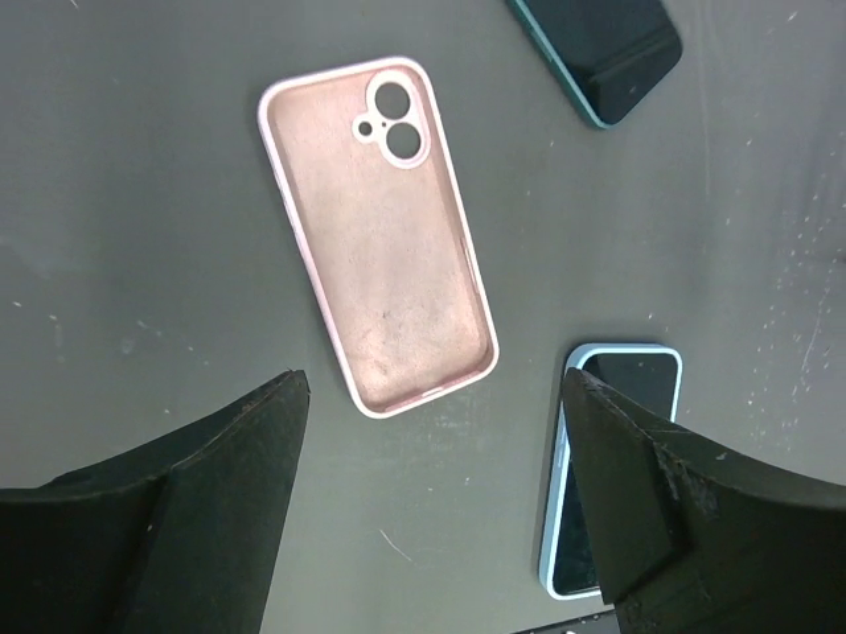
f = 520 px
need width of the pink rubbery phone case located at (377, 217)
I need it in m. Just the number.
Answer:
0.076
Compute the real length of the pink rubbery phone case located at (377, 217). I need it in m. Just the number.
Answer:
0.152
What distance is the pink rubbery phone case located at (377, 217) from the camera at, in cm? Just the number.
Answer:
23.3
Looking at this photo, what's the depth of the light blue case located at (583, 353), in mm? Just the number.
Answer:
278
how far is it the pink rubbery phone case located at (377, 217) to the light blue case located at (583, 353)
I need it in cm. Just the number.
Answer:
13.2
